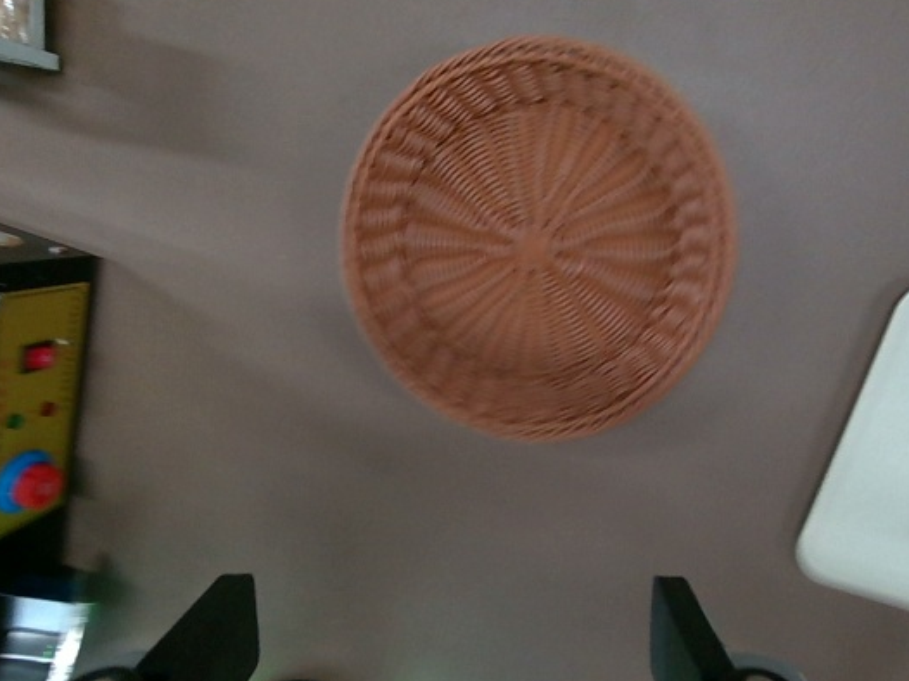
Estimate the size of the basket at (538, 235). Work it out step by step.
Real size: about 28.9 cm
Opposite edges: (461, 421), (615, 56)
Size in pixels = sqrt((615 - 461)^2 + (421 - 56)^2) = 396 px
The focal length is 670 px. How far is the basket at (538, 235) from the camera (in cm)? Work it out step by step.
Depth = focal length * real size / size in pixels = 670 * 28.9 / 396 = 48.9 cm
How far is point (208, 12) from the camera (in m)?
0.544
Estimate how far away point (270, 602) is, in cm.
66.4
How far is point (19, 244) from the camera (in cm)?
56.3
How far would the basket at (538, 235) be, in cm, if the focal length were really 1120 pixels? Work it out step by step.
Depth = focal length * real size / size in pixels = 1120 * 28.9 / 396 = 81.7 cm
